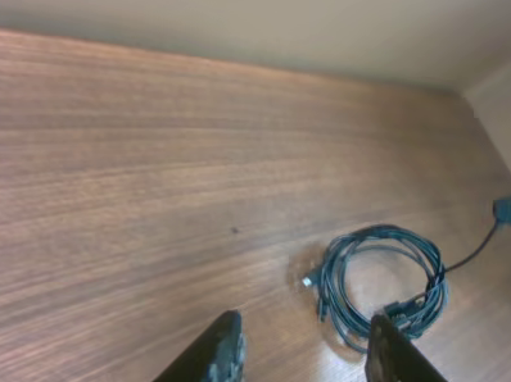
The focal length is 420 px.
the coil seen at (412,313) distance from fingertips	14.6 inches.
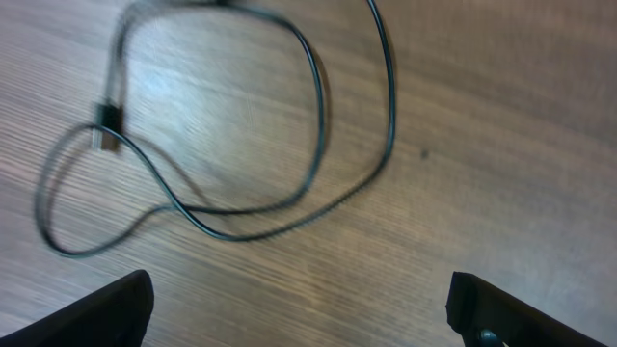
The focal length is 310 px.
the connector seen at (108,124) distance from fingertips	6.9 inches.
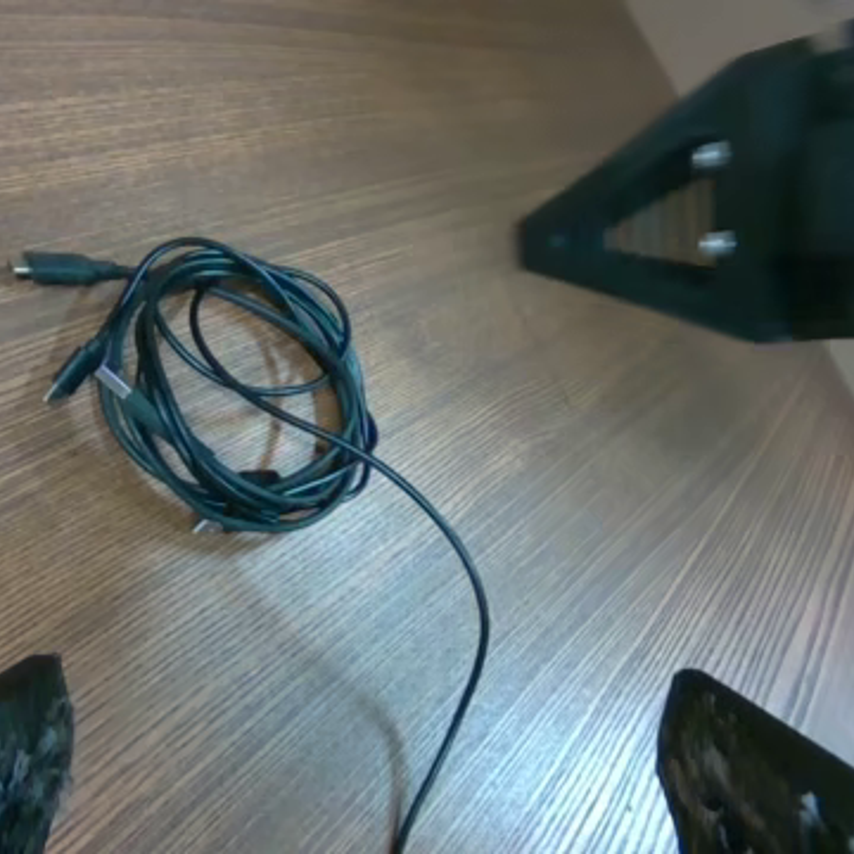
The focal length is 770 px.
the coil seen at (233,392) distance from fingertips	9.3 inches.
